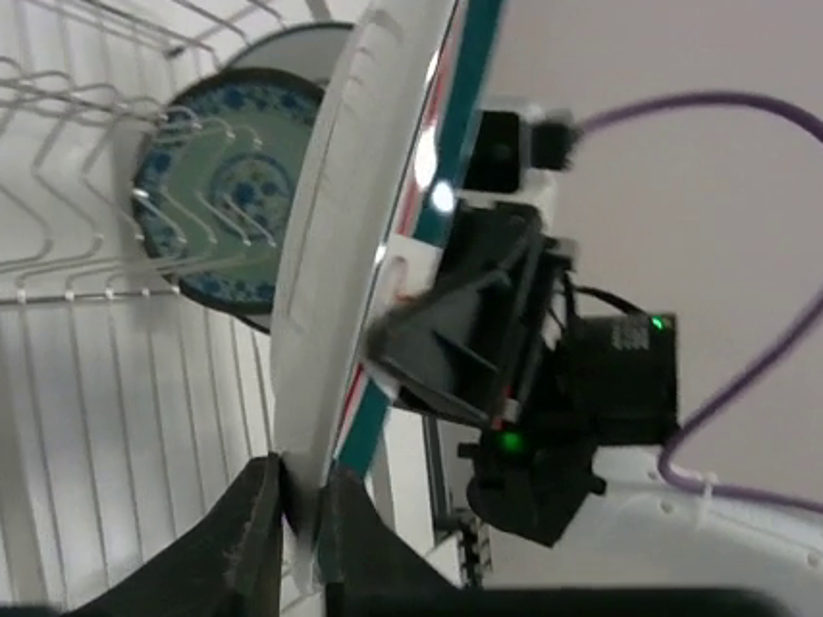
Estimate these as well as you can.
**What's the forward offset of the plate at pixel x=216, y=176 from the fingertips along the tool axis?**
~12.5in

**how far the dish rack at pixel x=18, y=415 from gripper fingers**
~11.3in

